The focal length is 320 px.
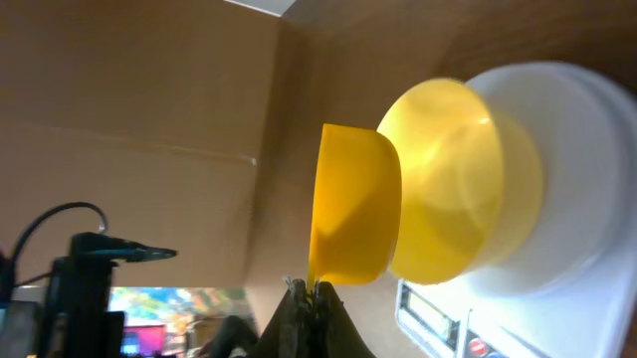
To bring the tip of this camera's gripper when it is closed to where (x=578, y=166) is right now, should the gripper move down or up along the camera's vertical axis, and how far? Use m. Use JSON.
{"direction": "up", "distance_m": 0.041}

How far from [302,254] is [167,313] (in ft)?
7.86

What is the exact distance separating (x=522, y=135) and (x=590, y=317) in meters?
0.09

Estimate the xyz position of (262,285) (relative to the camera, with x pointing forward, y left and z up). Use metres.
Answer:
(0.785, 0.130, -0.262)

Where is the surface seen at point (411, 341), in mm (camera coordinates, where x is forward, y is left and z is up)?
(297, -89, -151)

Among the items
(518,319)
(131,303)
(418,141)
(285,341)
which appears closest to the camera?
(285,341)

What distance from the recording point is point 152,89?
0.83m

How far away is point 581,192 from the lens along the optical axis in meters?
0.15

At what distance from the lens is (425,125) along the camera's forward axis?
8.72 inches

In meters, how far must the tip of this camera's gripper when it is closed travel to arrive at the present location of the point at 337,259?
0.02

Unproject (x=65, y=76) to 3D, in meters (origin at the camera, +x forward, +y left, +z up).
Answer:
(0.767, 0.601, 0.246)

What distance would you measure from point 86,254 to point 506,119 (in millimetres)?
341

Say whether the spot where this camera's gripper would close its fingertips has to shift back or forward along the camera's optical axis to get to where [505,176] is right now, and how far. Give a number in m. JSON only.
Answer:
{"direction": "forward", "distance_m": 0.044}

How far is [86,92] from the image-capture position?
30.94 inches

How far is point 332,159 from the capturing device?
114 millimetres

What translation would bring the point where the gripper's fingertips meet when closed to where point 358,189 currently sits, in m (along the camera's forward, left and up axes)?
(0.015, -0.015, 0.031)

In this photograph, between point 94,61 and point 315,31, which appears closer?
point 315,31

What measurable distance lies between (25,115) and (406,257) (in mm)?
940

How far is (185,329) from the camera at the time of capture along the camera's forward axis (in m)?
2.45

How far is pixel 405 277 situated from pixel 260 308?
26.41 inches

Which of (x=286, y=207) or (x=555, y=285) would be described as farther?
(x=286, y=207)

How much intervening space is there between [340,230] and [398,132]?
0.468 ft

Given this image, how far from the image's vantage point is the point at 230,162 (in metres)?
0.93

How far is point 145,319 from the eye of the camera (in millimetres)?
2389

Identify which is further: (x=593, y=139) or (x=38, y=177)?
(x=38, y=177)

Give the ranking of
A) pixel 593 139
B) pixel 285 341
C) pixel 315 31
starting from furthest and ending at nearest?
pixel 315 31 > pixel 593 139 > pixel 285 341

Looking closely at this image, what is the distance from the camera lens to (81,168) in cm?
80.6
